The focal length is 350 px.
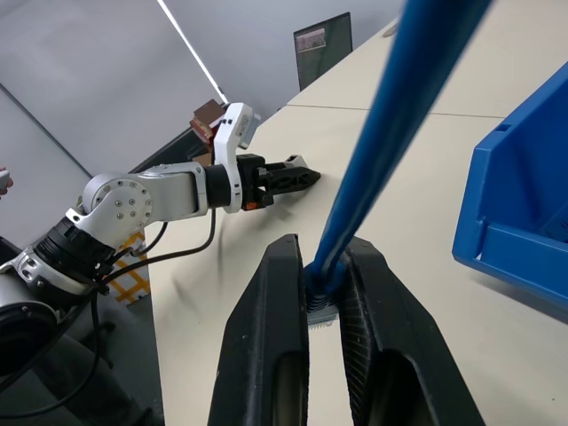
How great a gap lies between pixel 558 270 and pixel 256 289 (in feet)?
0.470

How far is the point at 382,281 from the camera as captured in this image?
7.1cm

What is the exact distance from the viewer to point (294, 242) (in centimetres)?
8.5

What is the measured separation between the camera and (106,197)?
31.4cm

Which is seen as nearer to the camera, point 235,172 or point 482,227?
point 482,227

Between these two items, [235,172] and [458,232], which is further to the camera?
[235,172]

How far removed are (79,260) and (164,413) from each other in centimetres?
15.3

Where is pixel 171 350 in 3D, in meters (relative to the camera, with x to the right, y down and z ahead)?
(-0.102, 0.130, 0.329)

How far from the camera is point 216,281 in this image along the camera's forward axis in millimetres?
383

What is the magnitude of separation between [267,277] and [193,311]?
0.315 m

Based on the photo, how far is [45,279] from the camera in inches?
12.04

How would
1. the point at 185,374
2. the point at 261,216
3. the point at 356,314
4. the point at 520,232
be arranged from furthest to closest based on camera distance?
the point at 261,216 > the point at 185,374 > the point at 520,232 > the point at 356,314

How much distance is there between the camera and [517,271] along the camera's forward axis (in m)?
0.160

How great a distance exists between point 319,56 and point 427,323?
108.5 centimetres

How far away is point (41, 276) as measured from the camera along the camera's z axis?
0.999ft

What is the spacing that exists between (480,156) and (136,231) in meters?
0.299

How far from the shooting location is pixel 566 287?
0.142m

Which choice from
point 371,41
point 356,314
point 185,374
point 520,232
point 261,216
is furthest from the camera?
point 371,41

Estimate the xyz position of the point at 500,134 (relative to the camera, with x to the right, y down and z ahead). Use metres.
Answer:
(0.114, -0.041, 0.179)

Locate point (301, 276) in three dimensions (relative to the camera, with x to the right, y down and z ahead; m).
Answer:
(0.005, 0.013, 0.074)

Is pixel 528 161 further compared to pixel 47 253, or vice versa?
pixel 47 253

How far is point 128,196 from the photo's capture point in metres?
0.326
